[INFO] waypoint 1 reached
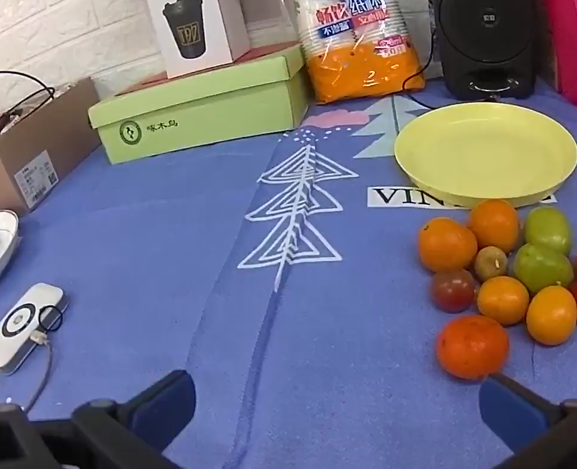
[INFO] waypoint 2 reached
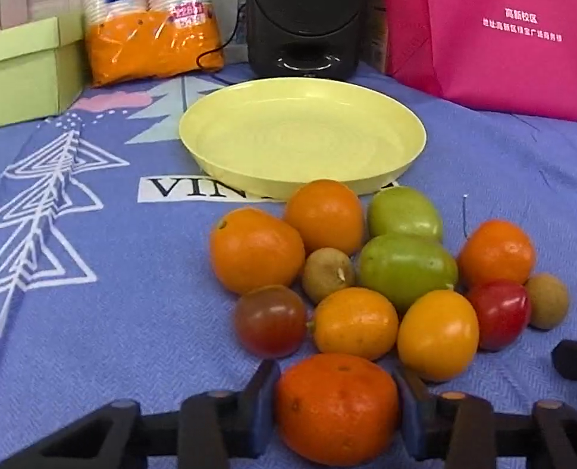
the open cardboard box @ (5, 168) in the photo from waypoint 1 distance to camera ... 517mm
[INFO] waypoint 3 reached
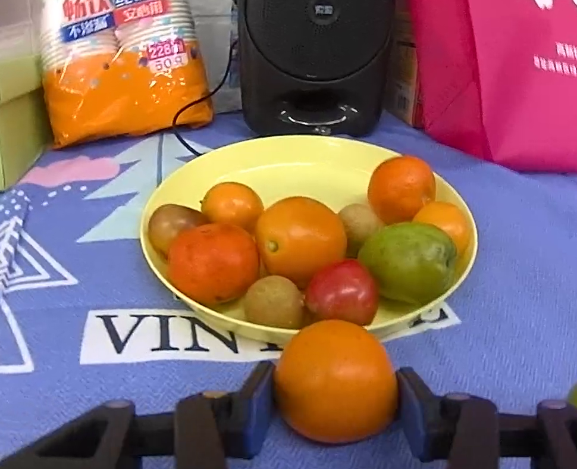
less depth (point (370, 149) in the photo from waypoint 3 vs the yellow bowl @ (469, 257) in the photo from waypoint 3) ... the yellow bowl @ (469, 257) in the photo from waypoint 3
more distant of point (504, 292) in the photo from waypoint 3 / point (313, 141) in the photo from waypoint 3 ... point (313, 141) in the photo from waypoint 3
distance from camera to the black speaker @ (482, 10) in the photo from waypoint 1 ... 444mm
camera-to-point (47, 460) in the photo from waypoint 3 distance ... 63mm
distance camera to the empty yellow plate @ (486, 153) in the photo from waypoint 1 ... 412mm
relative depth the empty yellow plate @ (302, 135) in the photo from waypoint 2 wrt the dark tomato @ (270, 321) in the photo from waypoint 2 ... 176mm
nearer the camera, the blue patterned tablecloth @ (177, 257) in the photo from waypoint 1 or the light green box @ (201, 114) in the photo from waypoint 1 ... the blue patterned tablecloth
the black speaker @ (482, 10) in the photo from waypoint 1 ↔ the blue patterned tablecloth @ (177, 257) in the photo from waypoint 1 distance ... 438mm
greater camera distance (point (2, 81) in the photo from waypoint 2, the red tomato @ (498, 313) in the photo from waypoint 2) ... point (2, 81) in the photo from waypoint 2
